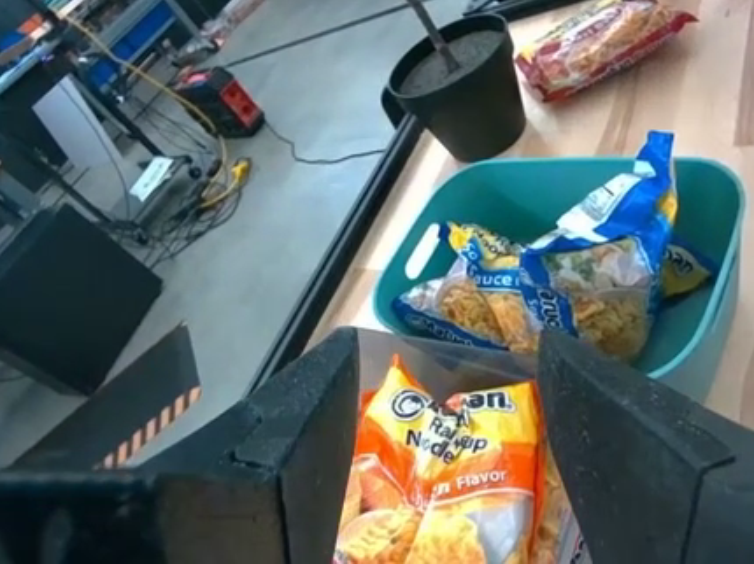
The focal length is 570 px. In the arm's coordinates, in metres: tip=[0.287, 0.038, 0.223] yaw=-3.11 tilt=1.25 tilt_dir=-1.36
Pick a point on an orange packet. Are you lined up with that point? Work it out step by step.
Orange packet: pixel (449, 458)
Where the gripper would land, going straight down: below the image
Gap right in the image ≈ -0.064 m
Gap up in the image ≈ 0.072 m
Image right, in the arm's axes = (cos(yaw), sin(yaw)) = (cos(-3.11), sin(-3.11)) = (-1.000, -0.032)
Image up, in the arm's axes = (-sin(yaw), cos(yaw)) = (0.032, -1.000)
Move = gap right · image right + gap up · image up = -0.064 · (-1.000, -0.032) + 0.072 · (0.032, -1.000) = (0.066, -0.070) m
Target = tip + move = (0.287, 0.038) + (0.066, -0.070) = (0.353, -0.032) m
Length of the move = √(0.066² + (-0.070)²) = 0.096 m
Lined up (within 0.02 m)? 0.096 ≥ 0.02, so no
